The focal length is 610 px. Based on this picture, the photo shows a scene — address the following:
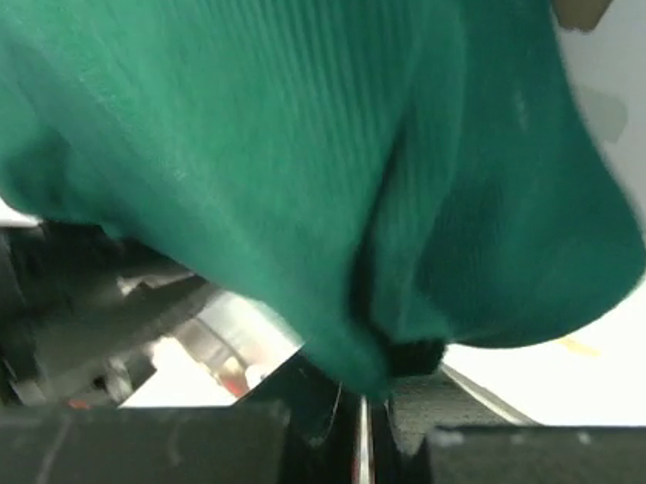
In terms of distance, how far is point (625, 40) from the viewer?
9.9 cm

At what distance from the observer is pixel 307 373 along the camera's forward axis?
0.304 feet

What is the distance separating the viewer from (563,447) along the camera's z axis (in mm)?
32

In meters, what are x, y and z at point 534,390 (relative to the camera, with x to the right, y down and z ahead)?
(0.083, 0.058, 0.232)

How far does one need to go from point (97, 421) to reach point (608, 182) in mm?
115

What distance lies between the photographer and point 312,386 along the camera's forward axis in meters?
0.087

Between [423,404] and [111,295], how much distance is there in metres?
0.170

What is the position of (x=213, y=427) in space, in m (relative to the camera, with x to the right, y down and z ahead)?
(-0.006, 0.010, 0.034)

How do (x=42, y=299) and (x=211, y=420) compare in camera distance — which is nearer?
(x=211, y=420)

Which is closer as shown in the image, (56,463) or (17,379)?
(56,463)

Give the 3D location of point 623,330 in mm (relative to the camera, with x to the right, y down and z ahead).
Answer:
(82, 24, 159)

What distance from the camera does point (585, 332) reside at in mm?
174

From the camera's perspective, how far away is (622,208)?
124 mm

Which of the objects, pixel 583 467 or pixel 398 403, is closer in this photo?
pixel 583 467

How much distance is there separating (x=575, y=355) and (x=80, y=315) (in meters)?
0.165

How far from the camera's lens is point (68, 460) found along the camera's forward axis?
0.033m

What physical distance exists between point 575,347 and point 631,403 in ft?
0.081

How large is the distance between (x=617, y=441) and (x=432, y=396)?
0.050 metres

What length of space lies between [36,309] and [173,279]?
2.04 inches

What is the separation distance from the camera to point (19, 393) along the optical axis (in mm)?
198

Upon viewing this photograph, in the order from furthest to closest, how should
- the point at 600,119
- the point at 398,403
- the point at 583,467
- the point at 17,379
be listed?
the point at 17,379 > the point at 600,119 > the point at 398,403 > the point at 583,467

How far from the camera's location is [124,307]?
8.86 inches

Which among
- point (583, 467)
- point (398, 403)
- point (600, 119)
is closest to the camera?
point (583, 467)
